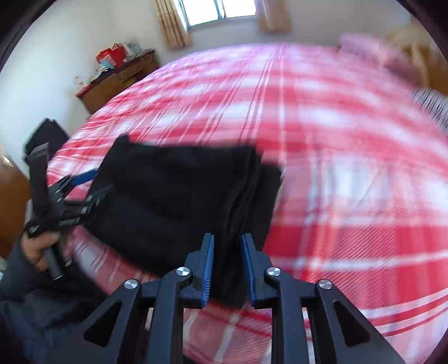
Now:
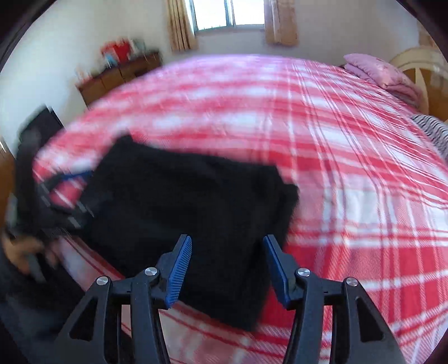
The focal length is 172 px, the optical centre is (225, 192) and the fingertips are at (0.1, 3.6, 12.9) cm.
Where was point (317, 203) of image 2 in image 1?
[304, 181]
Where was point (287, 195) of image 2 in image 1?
[269, 175]
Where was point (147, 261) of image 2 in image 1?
[149, 249]
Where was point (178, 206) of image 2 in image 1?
[171, 193]
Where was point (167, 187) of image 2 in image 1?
[162, 177]
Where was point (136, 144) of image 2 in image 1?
[132, 143]
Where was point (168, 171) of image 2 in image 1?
[162, 164]
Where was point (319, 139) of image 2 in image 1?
[311, 121]
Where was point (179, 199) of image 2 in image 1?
[172, 187]
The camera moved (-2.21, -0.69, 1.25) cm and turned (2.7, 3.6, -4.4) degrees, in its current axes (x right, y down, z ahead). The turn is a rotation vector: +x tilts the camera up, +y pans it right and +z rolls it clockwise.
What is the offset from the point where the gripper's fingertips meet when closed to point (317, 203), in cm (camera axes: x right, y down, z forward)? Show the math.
Same point in image 1: (304, 181)
Lens distortion: too large to triangulate
Estimated depth ≈ 15.8 cm
Right of the camera ≈ 9.4 cm
Down from the camera ≈ 1.1 cm
From the fingertips = (right, down, depth) − fingertips = (9.4, 1.1, 15.8) − (0.1, 3.6, 12.9) = (9.3, -2.5, 2.9) cm
Would the fingertips close on that exact spot? no
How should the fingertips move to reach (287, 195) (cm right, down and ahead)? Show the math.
Same point in image 1: (269, 175)
Lens distortion: small
Corrected for the turn = (269, 175) rotated by (-2.7, -3.6, 4.4) degrees = (258, 186)
Parallax in x = 258 − 287 = -29 px
Pixels from centre = 258 − 225 = 33 px
Depth = (focal length × move right − pixels from centre × move ahead) / parallax = (172 × (-2.21) − 33 × 1.25) / (-29) = (-380.12 − 41.25) / (-29) = -421.37 / (-29) = 14.5 cm
Right of the camera ≈ 5.4 cm
Down from the camera ≈ 0.3 cm
From the fingertips = (right, down, depth) − fingertips = (5.4, 0.3, 14.5) − (0.1, 3.6, 12.9) = (5.3, -3.3, 1.6) cm
Would the fingertips close on that exact spot? no
